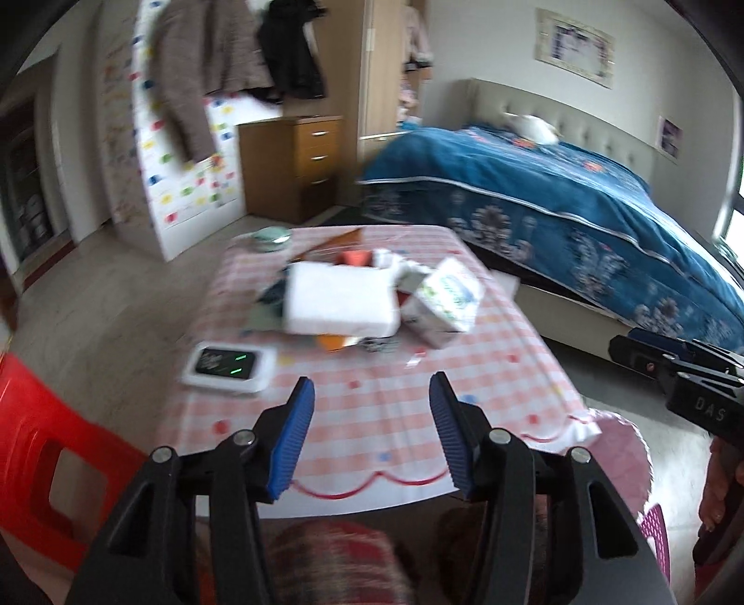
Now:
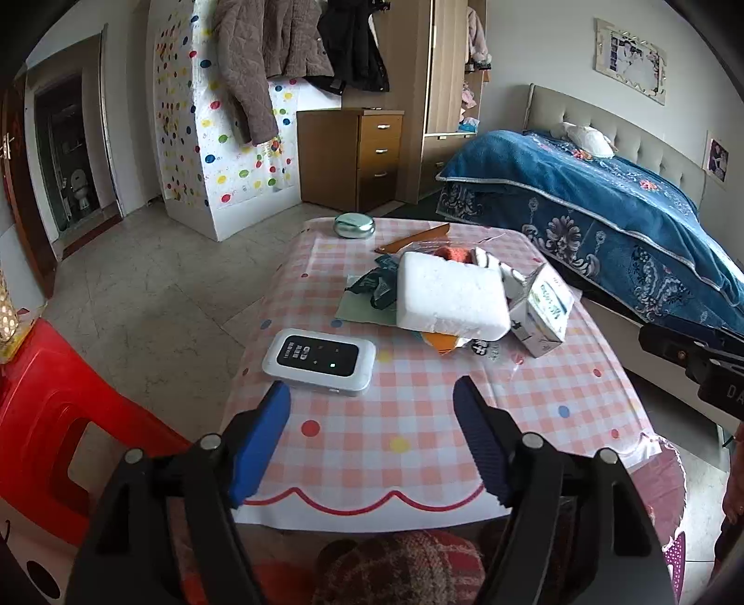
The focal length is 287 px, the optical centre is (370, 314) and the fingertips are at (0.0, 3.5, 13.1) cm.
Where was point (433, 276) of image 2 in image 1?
[318, 282]
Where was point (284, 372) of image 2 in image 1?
[197, 380]
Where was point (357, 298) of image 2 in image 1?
[266, 308]
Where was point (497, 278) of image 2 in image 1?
[389, 277]
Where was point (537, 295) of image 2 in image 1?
[432, 288]
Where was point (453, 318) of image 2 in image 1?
[337, 319]
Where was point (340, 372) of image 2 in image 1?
[242, 376]
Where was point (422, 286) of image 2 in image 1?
[307, 293]
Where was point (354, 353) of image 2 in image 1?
[252, 359]
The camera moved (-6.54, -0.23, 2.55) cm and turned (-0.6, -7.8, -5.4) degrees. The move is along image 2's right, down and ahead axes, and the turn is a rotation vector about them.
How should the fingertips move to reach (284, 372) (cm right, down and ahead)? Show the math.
Same point in image 1: (197, 380)
Lens distortion: too large to triangulate
Estimated depth ≈ 23.2 cm
Right of the camera ≈ -7.3 cm
Down from the camera ≈ 4.9 cm
From the fingertips = (right, down, depth) − fingertips = (-7.3, 4.9, 23.2) − (0.0, 3.5, 13.1) = (-7.3, 1.4, 10.1) cm
If I closed now, would that point be between the fingertips? no
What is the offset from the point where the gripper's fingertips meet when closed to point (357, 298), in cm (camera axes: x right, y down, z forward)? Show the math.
Same point in image 1: (266, 308)
Lens distortion: too large to triangulate
Estimated depth ≈ 32.3 cm
Right of the camera = (x − centre x) × depth ÷ focal length = (357 − 370) × 32.3 ÷ 287 = -1.5 cm
Down from the camera = (y − centre y) × depth ÷ focal length = (298 − 314) × 32.3 ÷ 287 = -1.8 cm
From the fingertips = (right, down, depth) − fingertips = (-1.5, -1.8, 32.3) − (0.0, 3.5, 13.1) = (-1.5, -5.3, 19.2) cm
If I closed now, would that point be between the fingertips? no
